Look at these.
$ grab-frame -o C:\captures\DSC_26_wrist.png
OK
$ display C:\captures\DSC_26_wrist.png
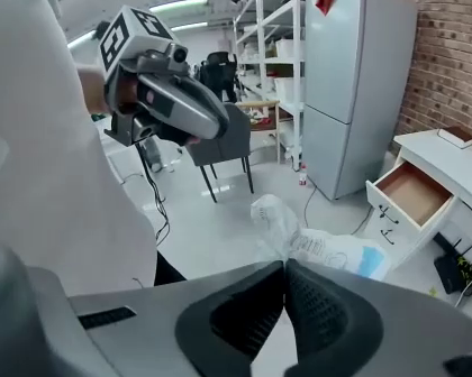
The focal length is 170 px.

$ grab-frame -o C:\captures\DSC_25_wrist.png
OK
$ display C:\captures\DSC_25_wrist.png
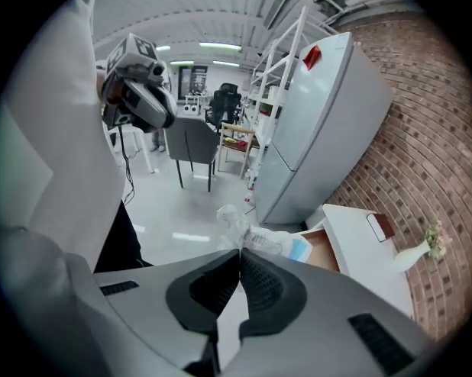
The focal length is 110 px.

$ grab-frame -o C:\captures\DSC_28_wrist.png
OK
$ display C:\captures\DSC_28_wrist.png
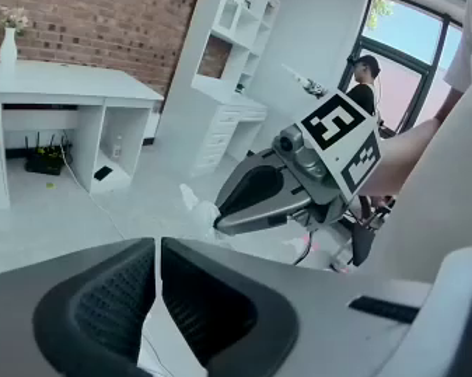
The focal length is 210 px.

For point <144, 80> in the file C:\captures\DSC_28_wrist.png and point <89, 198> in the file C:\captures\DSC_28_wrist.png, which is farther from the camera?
point <144, 80> in the file C:\captures\DSC_28_wrist.png
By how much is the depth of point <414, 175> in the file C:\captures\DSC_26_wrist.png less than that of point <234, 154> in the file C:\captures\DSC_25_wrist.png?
1.72 meters
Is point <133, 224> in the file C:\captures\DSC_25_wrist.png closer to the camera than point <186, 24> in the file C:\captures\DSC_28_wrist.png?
yep
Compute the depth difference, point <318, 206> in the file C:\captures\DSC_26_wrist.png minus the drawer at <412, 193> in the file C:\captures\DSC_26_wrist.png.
0.81 meters
